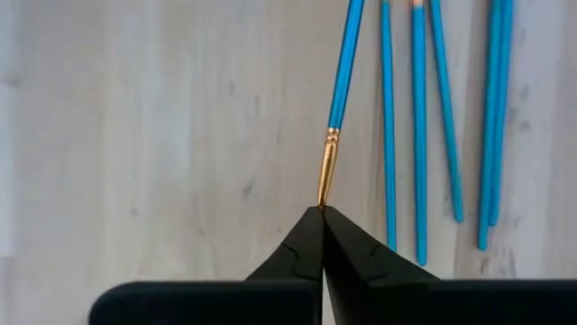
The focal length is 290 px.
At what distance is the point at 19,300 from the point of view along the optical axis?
0.159m

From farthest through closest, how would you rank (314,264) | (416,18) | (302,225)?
(416,18), (302,225), (314,264)

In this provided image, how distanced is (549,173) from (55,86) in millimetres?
263

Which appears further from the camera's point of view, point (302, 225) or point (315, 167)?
point (315, 167)

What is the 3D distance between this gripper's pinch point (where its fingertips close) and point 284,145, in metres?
0.054

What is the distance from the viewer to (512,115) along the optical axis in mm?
150

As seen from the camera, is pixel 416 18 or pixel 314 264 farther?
pixel 416 18

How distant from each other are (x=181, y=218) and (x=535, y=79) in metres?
0.197

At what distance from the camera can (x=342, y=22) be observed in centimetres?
14.8

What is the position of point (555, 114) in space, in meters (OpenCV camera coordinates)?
(0.137, -0.026, 0.149)

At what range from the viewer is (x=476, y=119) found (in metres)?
0.150

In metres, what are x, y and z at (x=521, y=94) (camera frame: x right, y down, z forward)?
(0.119, -0.037, 0.149)

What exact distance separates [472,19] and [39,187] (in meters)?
0.243

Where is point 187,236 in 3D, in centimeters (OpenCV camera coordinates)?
(-5.5, 3.8, 15.6)

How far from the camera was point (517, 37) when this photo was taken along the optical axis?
0.147 meters

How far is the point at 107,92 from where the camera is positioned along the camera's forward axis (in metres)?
0.152

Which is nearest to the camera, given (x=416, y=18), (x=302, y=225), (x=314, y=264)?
(x=314, y=264)

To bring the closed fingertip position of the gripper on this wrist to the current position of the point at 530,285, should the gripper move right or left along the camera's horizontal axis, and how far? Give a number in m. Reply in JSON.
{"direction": "right", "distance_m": 0.019}

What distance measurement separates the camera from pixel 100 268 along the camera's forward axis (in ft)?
0.517

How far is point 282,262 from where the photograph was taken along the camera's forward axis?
65 millimetres

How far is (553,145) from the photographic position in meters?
0.150

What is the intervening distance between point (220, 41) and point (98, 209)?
11.1 cm

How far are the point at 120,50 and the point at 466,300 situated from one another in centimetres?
17.6

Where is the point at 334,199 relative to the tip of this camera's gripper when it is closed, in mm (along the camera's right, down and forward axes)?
(13, -1, 44)

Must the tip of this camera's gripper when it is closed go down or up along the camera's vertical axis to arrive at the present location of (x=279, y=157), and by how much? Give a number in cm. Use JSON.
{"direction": "up", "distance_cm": 2.3}

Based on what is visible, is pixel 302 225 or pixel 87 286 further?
pixel 87 286

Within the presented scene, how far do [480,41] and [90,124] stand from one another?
0.207 meters
